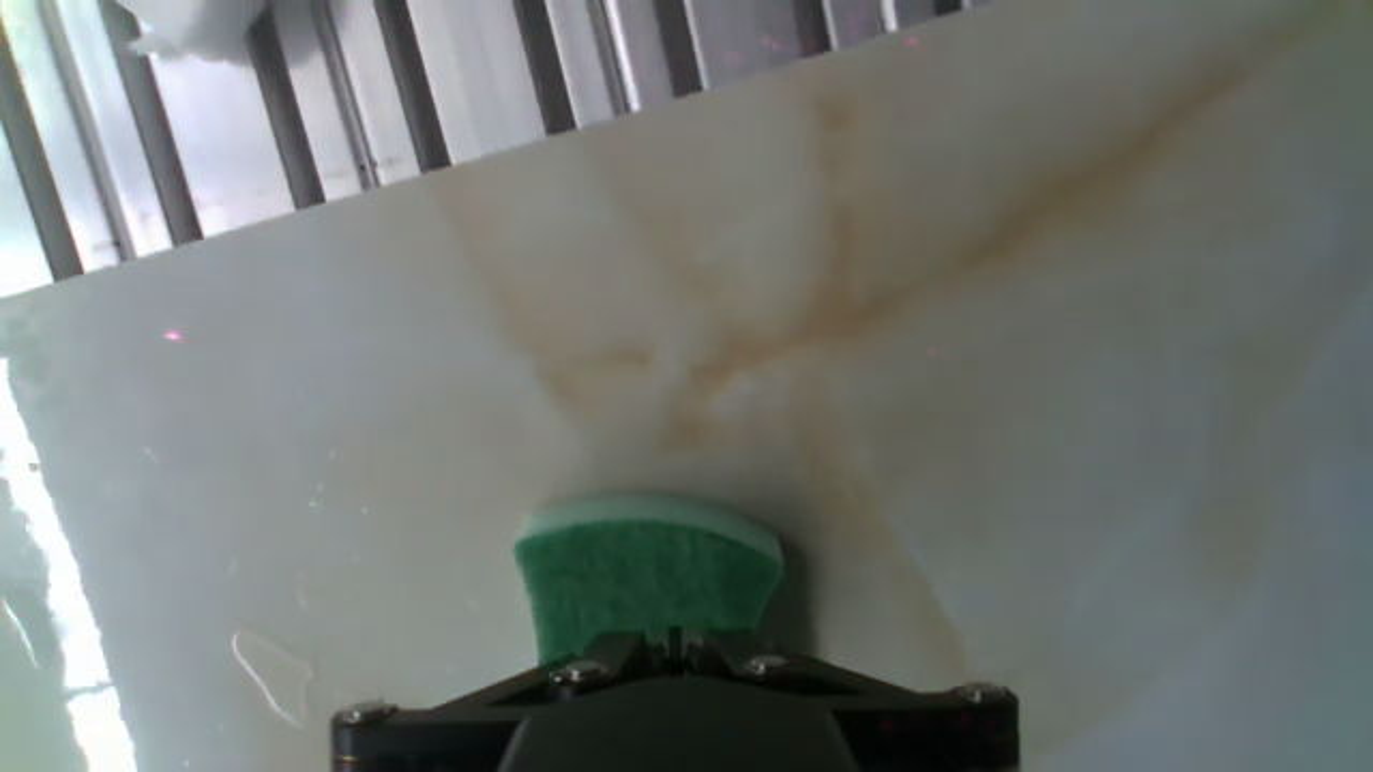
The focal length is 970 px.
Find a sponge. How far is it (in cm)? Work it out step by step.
Position in the image: (640, 565)
Edges: (527, 588), (777, 546)
Apparent size = √((777 − 527)² + (588 − 546)²) = 254 px
Real size ≈ 7.5 cm
Distance from the camera = focal length × real size / apparent size = 970 × 7.5 / 254 = 28.6 cm
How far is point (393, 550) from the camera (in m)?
0.314
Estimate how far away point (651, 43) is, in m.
0.288
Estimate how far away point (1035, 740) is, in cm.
32.3
